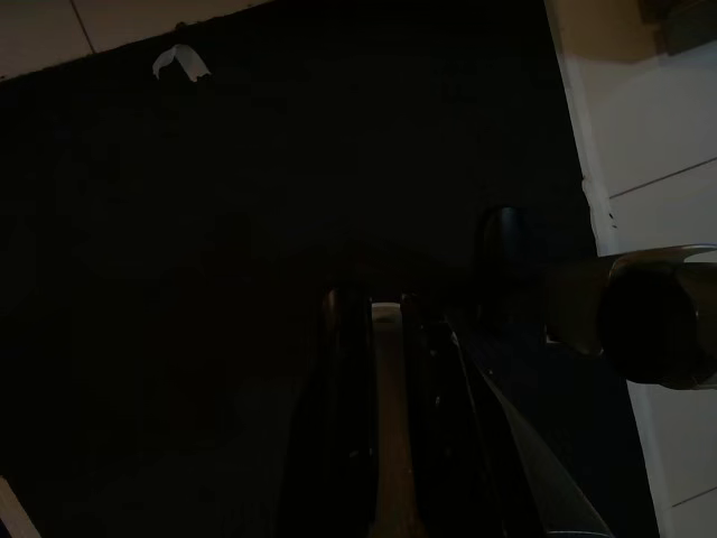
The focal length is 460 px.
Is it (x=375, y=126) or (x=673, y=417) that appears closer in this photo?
(x=375, y=126)

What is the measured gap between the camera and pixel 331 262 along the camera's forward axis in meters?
0.63

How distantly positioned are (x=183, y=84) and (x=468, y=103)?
1.233ft

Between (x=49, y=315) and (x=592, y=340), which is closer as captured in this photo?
(x=592, y=340)

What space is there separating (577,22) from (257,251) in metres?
0.54

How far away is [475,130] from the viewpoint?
62.9 cm

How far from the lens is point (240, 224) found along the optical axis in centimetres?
61.1

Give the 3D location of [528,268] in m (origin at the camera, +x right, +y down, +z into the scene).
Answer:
(0.240, 0.001, 0.662)

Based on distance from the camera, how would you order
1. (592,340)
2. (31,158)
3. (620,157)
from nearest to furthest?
1. (592,340)
2. (31,158)
3. (620,157)

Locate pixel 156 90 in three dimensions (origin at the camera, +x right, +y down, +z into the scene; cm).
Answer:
(-26.0, -22.5, 57.5)

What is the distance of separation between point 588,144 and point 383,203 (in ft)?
1.03

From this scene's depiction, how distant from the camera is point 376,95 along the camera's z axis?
607mm

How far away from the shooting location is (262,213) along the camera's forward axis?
2.011ft

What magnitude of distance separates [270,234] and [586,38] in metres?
0.52

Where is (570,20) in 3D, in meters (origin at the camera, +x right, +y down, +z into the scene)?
(0.287, -0.340, 0.625)

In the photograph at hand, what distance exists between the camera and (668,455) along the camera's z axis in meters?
0.76

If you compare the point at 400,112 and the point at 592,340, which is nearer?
the point at 592,340

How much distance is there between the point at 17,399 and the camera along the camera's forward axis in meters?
0.60

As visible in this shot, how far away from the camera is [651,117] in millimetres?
669

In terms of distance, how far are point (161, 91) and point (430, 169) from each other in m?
0.36

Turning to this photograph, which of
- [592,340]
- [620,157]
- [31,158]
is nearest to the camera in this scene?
[592,340]

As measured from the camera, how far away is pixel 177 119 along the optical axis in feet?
1.92

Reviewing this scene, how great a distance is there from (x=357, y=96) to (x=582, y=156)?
13.17 inches
